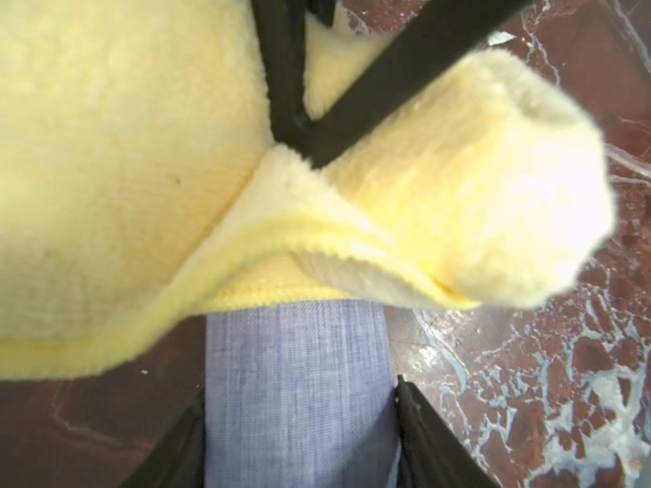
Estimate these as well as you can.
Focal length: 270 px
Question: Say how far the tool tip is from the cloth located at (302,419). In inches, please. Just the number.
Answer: 0.9

